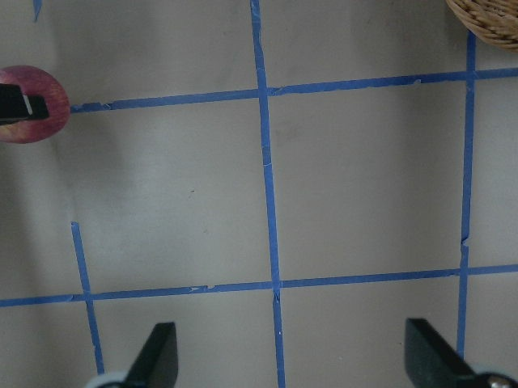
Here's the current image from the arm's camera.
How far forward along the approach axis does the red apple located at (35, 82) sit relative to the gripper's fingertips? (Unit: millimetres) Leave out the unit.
229
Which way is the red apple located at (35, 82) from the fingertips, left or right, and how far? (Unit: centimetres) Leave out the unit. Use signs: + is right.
-23.7
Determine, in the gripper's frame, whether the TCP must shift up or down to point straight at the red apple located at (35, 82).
up
